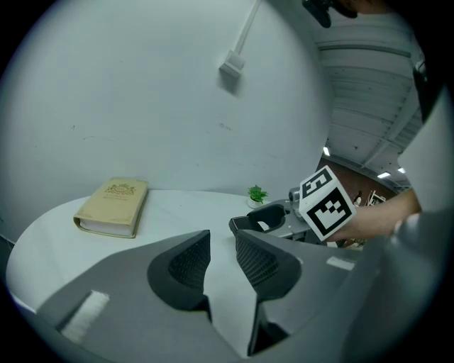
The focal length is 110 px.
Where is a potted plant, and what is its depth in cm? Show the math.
Position in the image: (257, 194)
Opposite edges: (250, 207), (260, 187)
Span in pixels = sqrt((260 - 250)**2 + (207 - 187)**2) = 22 px
Physical span ~ 10.5 cm
Distance = focal length * physical span / span in pixels = 110 * 10.5 / 22 = 52.5 cm
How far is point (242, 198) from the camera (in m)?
0.577
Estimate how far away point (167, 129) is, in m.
0.335
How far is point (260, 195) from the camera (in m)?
0.481
